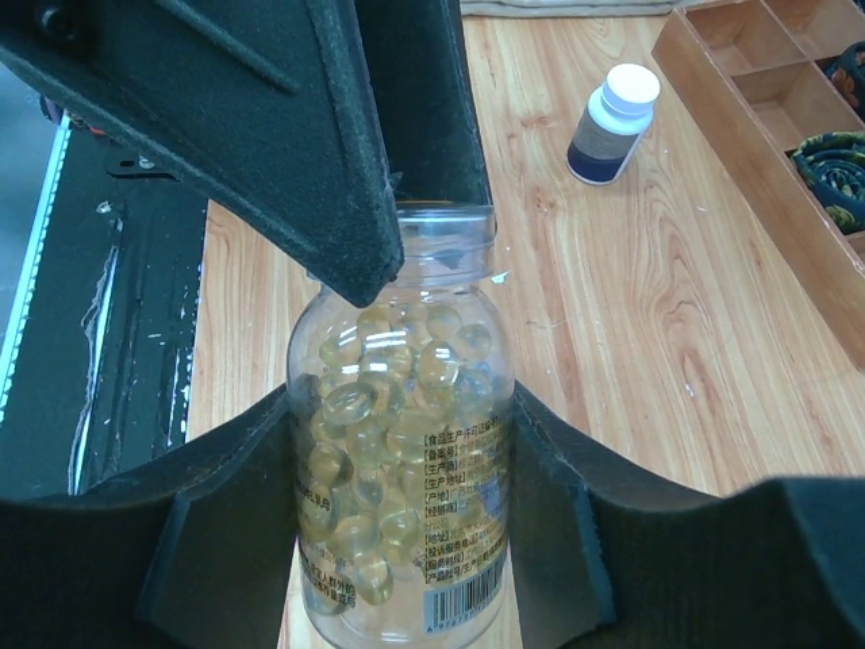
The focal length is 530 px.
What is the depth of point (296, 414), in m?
0.108
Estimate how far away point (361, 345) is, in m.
0.099
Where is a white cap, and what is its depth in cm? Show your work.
Pixel: (631, 87)
Endpoints: (607, 77), (654, 101)
Span in pixels = √((654 − 607)² + (101 − 77)²) = 53 px
Real span ≈ 3.8 cm
Depth = focal length × real span ÷ span in pixels = 530 × 3.8 ÷ 53 = 38.0 cm
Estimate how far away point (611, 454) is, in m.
0.090
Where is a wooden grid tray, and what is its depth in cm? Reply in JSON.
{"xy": [758, 75], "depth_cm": 46.0}
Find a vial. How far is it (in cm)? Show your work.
Pixel: (616, 118)
Endpoints: (584, 181), (642, 67)
Span in pixels = √((642 − 584)² + (181 − 67)²) = 128 px
Real span ≈ 9.5 cm
Depth = focal length × real span ÷ span in pixels = 530 × 9.5 ÷ 128 = 39.3 cm
